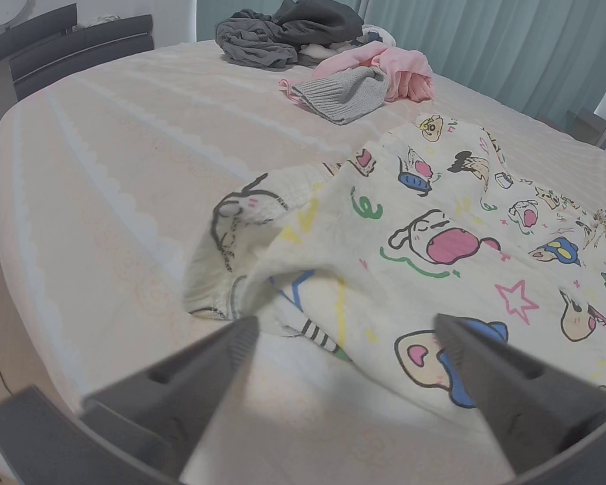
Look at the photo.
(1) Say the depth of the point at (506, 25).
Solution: It's 56.2cm away.
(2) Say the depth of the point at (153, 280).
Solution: It's 10.8cm away.
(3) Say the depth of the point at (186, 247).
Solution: It's 12.2cm away.
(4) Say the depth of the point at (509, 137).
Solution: It's 34.0cm away.
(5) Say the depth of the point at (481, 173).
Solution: It's 17.3cm away.
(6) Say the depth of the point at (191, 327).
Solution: It's 9.9cm away.
